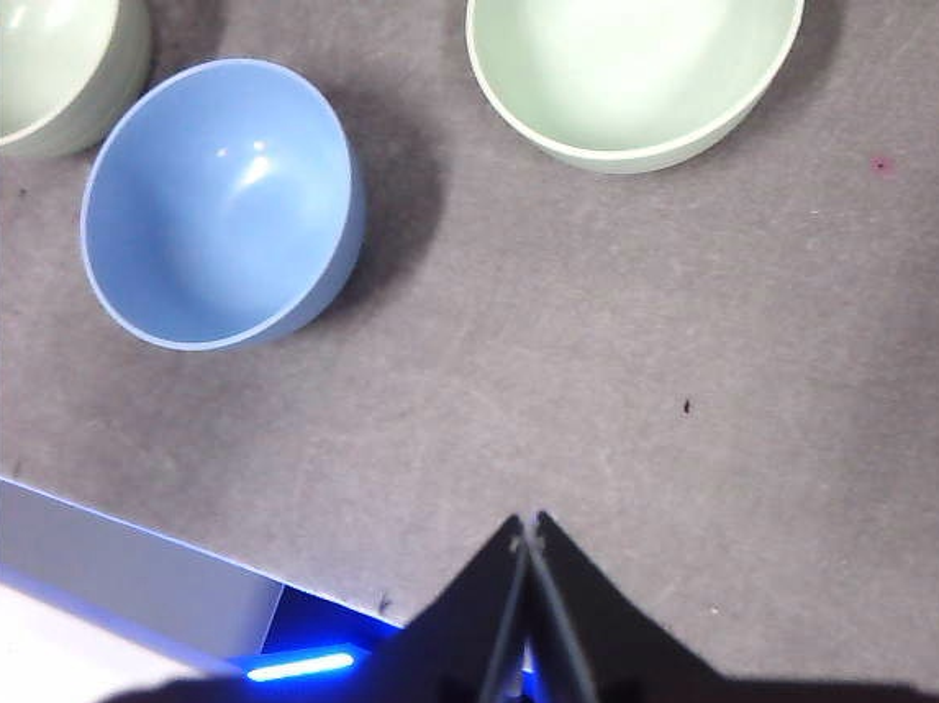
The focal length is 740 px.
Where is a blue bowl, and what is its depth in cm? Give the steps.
Location: (217, 200)
Endpoints: (82, 204), (364, 204)
Apparent span = 364 - 82 = 282 px
Physical span: about 14.0 cm
Distance from the camera = focal length * physical span / apparent span = 740 * 14.0 / 282 = 36.7 cm
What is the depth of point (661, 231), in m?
0.341
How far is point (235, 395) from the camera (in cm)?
37.7
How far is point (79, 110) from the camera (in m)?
0.369
